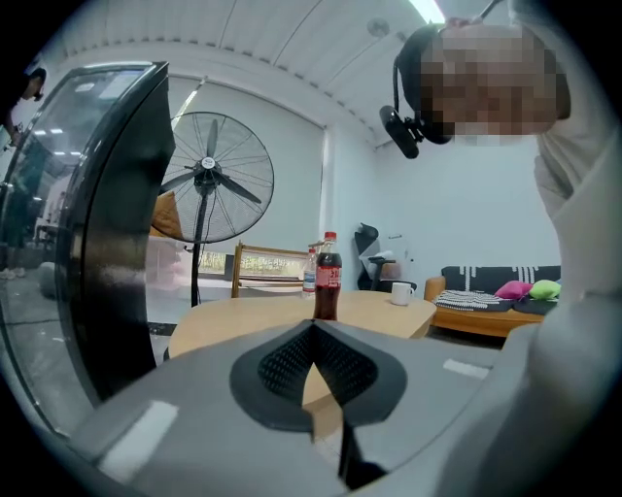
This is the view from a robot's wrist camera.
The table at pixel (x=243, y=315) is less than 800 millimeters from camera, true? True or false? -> True
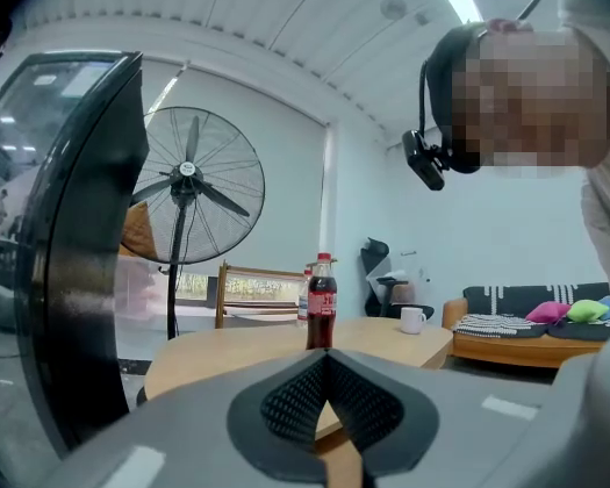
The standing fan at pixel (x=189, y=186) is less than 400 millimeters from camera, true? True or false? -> False
